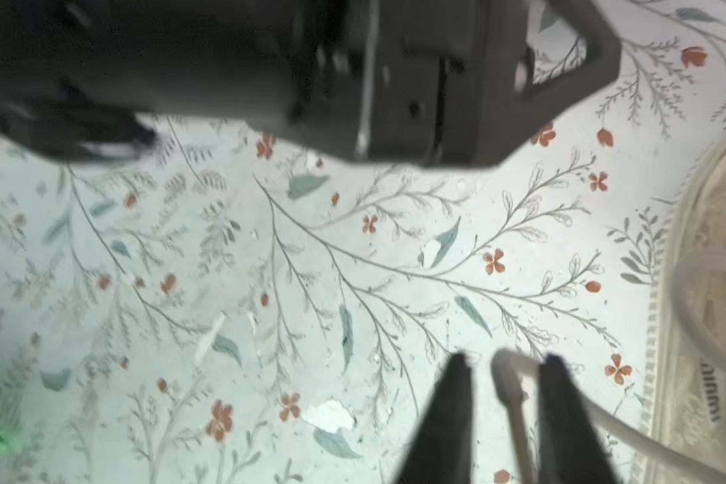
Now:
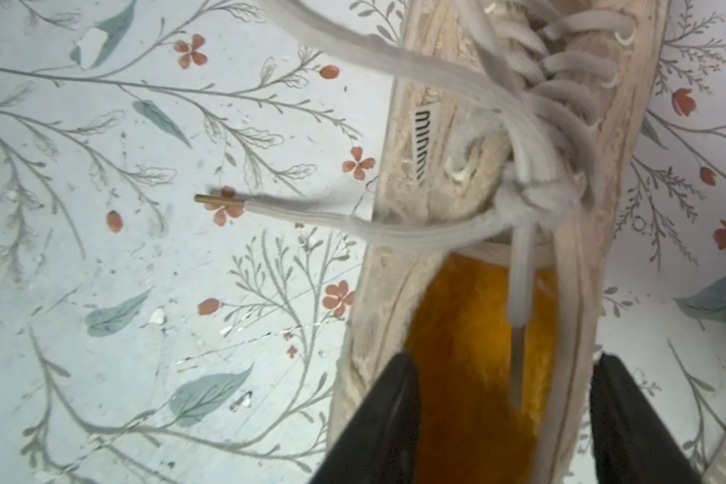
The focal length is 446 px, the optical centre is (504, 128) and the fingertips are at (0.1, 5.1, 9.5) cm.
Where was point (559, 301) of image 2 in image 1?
out of view
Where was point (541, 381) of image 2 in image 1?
out of view
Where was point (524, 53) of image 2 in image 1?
out of view
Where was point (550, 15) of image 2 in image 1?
out of view
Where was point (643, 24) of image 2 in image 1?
out of view
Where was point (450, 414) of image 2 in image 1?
out of view
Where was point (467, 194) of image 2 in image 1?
out of view
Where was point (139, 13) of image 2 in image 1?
[461, 231]
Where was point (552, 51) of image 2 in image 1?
out of view
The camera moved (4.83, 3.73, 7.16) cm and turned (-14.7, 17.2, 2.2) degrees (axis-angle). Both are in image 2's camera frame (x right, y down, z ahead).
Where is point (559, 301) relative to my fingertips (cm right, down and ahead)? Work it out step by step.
Same point in image 1: out of view, so can't triangulate
Estimated depth: about 10.2 cm
Right of the camera: about 1.2 cm
Down from the camera: about 3.7 cm
From the fingertips = (right, down, depth) - fingertips = (1.2, 3.7, 10.2) - (0.1, 5.1, 9.5) = (1.1, -1.4, 0.7) cm
Between the fingers? maybe
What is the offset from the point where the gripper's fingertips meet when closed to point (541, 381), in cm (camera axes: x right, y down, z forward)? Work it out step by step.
Same point in image 1: out of view, so can't triangulate
Estimated depth: about 10.5 cm
Right of the camera: about 0.9 cm
Down from the camera: about 5.6 cm
From the fingertips = (right, down, depth) - fingertips = (0.9, 5.6, 10.5) - (0.1, 5.1, 9.5) = (0.8, 0.5, 1.0) cm
Between the fingers? maybe
